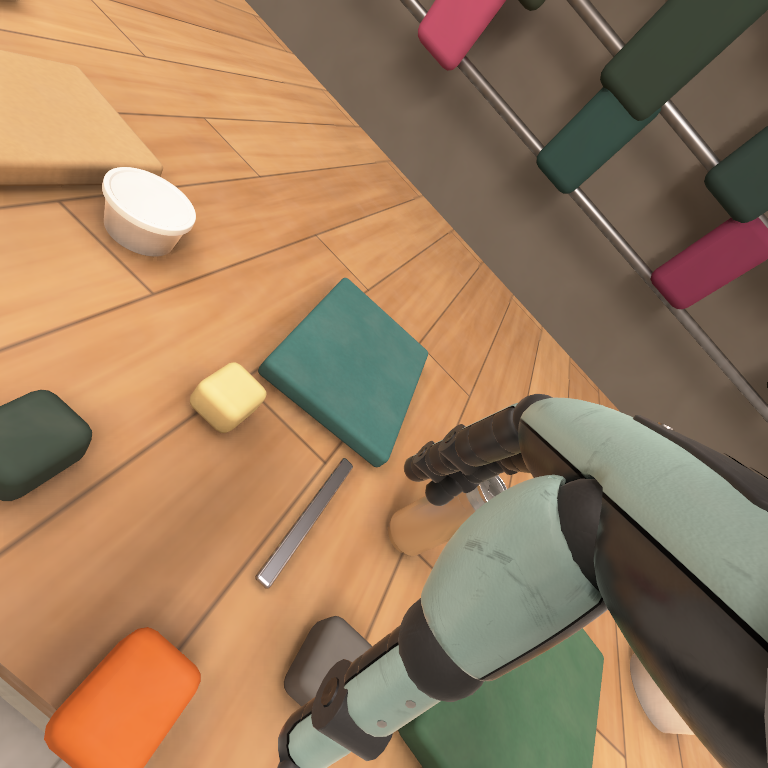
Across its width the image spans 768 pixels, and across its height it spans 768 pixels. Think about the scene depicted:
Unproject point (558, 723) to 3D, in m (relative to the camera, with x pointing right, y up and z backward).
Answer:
(0.196, -0.381, -0.473)

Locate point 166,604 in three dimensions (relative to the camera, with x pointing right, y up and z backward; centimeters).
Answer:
(-17.2, -17.4, -33.3)

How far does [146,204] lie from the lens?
1.566 ft

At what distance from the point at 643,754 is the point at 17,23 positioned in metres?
1.330

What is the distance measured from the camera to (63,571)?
1.002ft

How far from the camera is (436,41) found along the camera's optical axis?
1.541 metres

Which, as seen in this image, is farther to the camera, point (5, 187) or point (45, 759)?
point (45, 759)

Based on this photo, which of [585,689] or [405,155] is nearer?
[585,689]

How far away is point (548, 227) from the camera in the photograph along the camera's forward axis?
75.58 inches

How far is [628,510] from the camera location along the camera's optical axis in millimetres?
62

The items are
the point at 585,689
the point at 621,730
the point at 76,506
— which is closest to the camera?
the point at 76,506

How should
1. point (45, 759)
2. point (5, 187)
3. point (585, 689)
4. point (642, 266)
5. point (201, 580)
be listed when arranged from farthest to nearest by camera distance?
point (642, 266)
point (45, 759)
point (585, 689)
point (5, 187)
point (201, 580)

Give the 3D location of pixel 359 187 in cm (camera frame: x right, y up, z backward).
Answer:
(-6.0, 47.9, -103.0)

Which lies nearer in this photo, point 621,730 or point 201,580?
point 201,580

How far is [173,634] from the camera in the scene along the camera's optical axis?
32.6cm

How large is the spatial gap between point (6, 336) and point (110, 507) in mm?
176

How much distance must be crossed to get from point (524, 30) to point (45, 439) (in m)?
2.091

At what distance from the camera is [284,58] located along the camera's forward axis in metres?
1.188

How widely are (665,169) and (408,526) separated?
1.902 m

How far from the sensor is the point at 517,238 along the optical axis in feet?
6.529

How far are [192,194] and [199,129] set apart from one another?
0.193 meters

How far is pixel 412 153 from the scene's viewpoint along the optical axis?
198.8 centimetres
